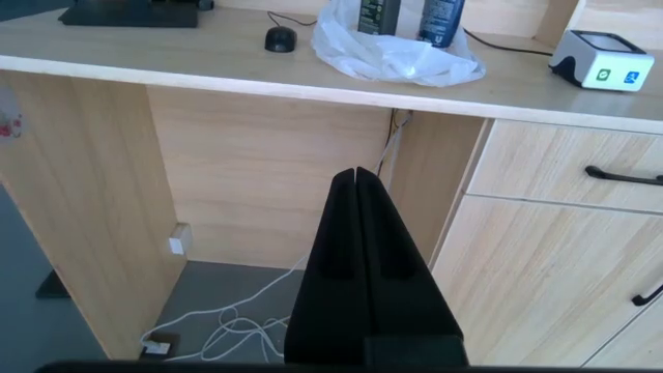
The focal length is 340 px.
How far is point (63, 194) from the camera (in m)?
0.64
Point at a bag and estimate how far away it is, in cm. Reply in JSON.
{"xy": [374, 57], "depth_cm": 40.9}
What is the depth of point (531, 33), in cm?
77.1
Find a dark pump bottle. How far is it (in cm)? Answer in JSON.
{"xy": [440, 21], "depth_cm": 51.1}
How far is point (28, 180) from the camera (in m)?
0.57
